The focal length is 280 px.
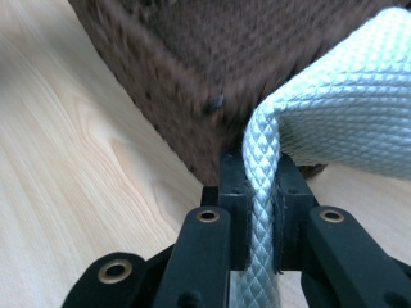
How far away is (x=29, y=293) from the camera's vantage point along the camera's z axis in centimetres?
18.8

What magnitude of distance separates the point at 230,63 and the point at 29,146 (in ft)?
0.62

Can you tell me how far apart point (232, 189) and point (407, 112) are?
5.9 cm

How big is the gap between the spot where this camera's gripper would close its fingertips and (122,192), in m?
0.13

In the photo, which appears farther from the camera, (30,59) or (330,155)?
(30,59)

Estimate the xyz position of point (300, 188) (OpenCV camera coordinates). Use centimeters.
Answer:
(2.6, 1.0, 7.6)

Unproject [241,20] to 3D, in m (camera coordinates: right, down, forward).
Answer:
(0.037, -0.132, 0.272)

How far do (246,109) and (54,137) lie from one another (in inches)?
8.52

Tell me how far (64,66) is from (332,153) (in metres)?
0.29

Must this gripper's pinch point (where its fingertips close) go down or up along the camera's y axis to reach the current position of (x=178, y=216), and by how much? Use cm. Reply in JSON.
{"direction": "down", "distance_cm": 3.7}

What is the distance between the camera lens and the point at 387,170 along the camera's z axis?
0.324 ft

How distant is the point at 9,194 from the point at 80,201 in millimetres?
62

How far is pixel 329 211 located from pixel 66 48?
1.094ft

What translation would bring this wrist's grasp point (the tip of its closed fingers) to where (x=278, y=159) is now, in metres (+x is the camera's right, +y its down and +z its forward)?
(0.006, -0.005, -0.022)

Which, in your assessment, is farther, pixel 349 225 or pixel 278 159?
pixel 278 159

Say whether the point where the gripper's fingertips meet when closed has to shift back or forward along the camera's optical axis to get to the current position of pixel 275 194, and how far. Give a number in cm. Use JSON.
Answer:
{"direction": "back", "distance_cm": 2.8}

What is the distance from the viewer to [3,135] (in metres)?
0.27

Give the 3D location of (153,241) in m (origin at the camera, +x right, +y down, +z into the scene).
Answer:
(-0.034, 0.059, 0.189)

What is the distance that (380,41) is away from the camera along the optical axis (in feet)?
0.25

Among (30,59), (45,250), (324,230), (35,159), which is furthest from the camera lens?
(30,59)

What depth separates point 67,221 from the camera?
20.9cm

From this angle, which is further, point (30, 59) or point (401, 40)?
point (30, 59)

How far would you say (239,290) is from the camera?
3.25 inches

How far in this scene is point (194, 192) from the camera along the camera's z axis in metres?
0.20

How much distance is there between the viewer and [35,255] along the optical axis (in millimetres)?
200

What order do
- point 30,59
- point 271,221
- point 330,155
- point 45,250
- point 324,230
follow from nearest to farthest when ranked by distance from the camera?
1. point 324,230
2. point 271,221
3. point 330,155
4. point 45,250
5. point 30,59

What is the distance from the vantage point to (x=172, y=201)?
0.662ft
